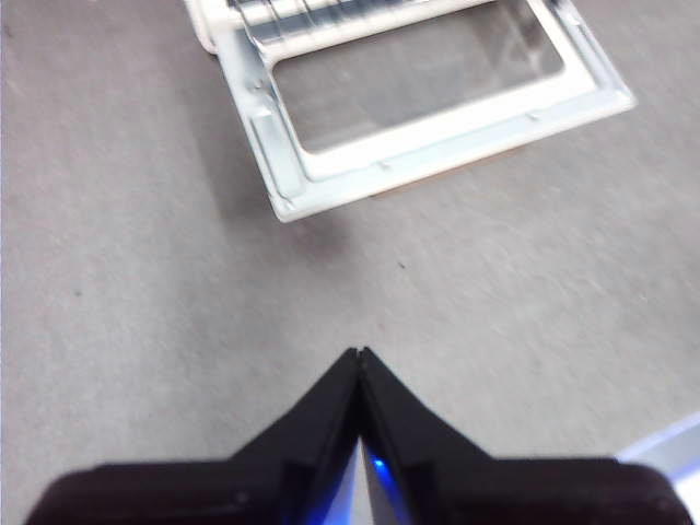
Query: distance the bare table located at (132,329) and the open door located at (438,98)
In centimeters, please. Don't use digits.
Result: Thirty centimetres.
Query: Distance from camera to the open door located at (438,98) minus distance to the bare table located at (132,329): what is it? In centimeters, please. Don't use digits.
Result: Seven centimetres.
Query: Can you tell how far the spot at (161,376) is from the camera? In centimeters, please. Don't use digits.
Result: Thirty-four centimetres.
Query: distance camera the spot at (294,82)
In centimeters, please. Don't use digits.
Result: Forty-two centimetres.
Query: Say the depth of the spot at (482,183). In centimeters, please. Don't use digits.
Result: Forty centimetres.
Query: Along the viewing direction, how far away is the spot at (203,201)? In centimeters, please. Don't use digits.
Result: Thirty-nine centimetres.
Query: What distance is the spot at (509,432) from the camera at? In centimeters, please. Don't use digits.
Result: Thirty-five centimetres.
Query: Estimate the camera's range to the spot at (675,296). In centimeters, please. Don't use digits.
Result: Thirty-eight centimetres.
